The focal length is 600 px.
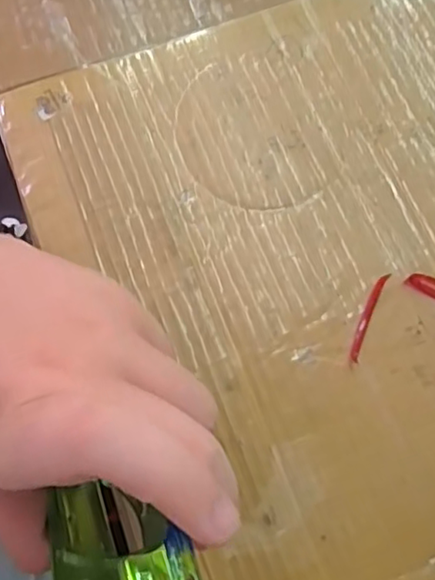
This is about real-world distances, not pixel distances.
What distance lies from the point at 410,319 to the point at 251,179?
0.102 metres

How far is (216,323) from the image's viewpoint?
0.943ft

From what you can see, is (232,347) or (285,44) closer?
(232,347)

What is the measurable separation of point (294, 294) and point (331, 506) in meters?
0.093

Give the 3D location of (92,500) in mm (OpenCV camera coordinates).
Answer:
(-49, 80, 242)

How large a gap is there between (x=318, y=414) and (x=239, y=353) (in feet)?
0.145

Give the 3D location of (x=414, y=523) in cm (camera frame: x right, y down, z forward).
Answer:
(8.4, 9.9, 28.2)

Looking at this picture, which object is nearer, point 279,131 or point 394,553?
point 394,553

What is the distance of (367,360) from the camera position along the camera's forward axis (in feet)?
0.954

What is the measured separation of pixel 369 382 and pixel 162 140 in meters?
0.156

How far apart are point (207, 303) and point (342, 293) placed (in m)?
0.065

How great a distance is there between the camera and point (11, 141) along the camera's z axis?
0.296 m

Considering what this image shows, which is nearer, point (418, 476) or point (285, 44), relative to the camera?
point (418, 476)

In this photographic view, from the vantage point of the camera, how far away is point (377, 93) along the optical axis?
1.048 ft

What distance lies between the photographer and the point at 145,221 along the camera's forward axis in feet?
0.960

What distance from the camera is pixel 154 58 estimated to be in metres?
0.312

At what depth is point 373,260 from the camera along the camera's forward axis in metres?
0.300

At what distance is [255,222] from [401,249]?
73 millimetres

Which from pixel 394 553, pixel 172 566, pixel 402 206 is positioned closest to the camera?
pixel 172 566

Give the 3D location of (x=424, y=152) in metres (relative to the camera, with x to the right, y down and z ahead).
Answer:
(0.109, -0.074, 0.316)

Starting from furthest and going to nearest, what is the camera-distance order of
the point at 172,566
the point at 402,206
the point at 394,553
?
the point at 402,206, the point at 394,553, the point at 172,566

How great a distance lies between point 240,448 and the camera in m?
0.278

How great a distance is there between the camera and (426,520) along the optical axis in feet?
0.928
